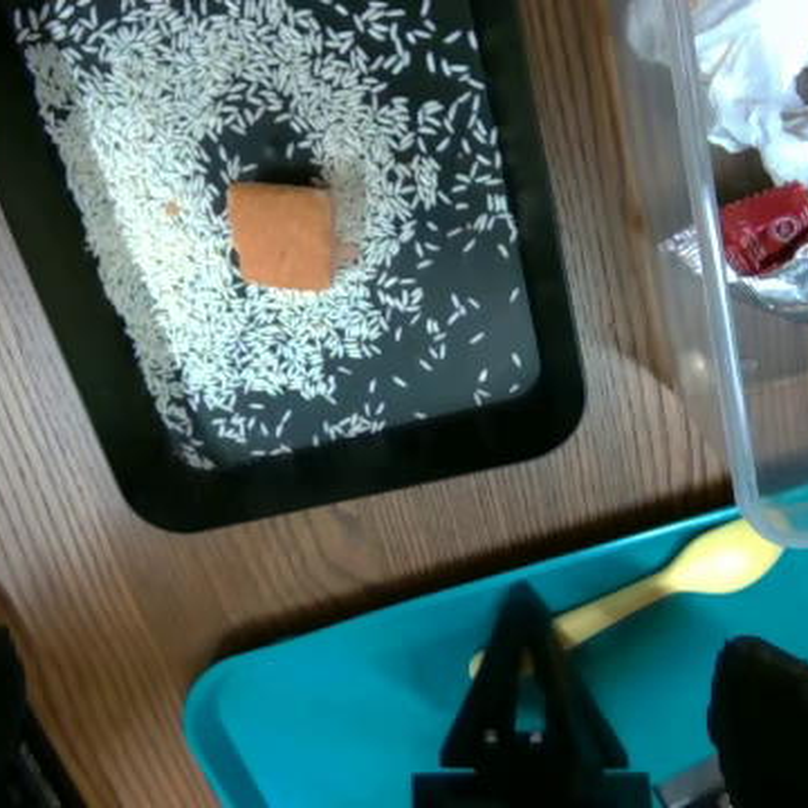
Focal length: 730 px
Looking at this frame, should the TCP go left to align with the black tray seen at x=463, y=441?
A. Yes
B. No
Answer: B. No
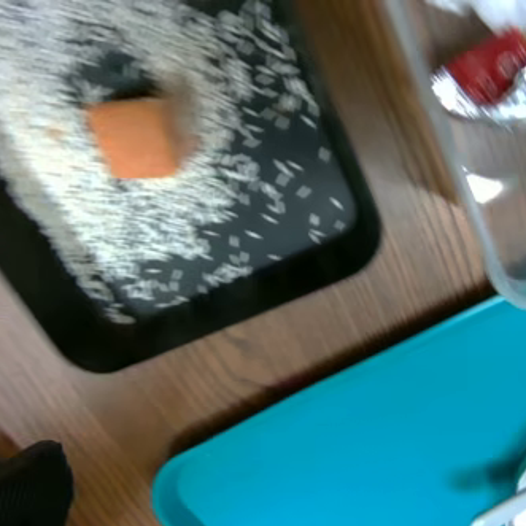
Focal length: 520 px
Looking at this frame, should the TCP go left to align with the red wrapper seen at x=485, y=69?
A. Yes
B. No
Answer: B. No
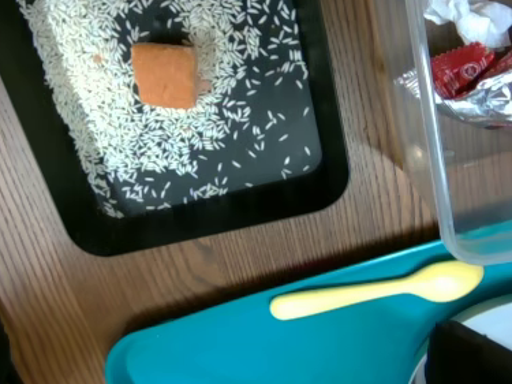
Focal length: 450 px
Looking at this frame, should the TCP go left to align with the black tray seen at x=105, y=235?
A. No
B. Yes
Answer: B. Yes
